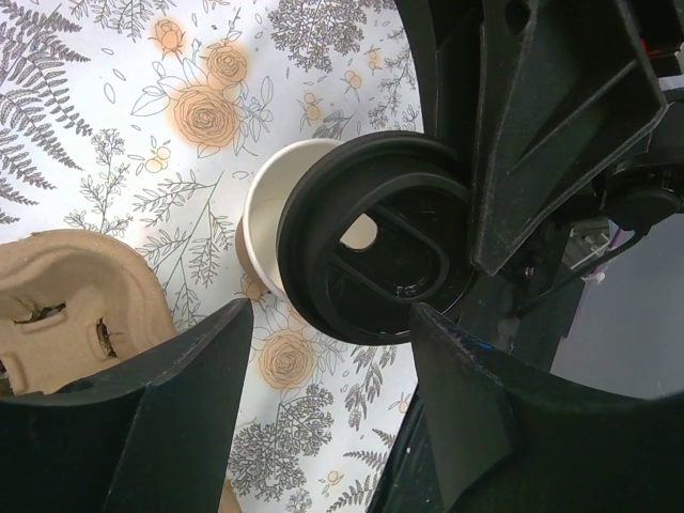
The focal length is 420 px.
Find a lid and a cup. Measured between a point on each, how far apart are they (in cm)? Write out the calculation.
Lid: at (400, 179), depth ≈ 13.6 cm
Cup: at (283, 170), depth ≈ 20.4 cm
Gap in the image plane ≈ 4.9 cm
Depth gap = 20.4 - 13.6 = 6.8 cm
Distance = √(gap in the image plane² + depth gap²) = √(4.9² + 6.8²) = 8.4 cm
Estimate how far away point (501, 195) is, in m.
0.140
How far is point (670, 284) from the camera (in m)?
0.489
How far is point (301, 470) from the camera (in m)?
0.287
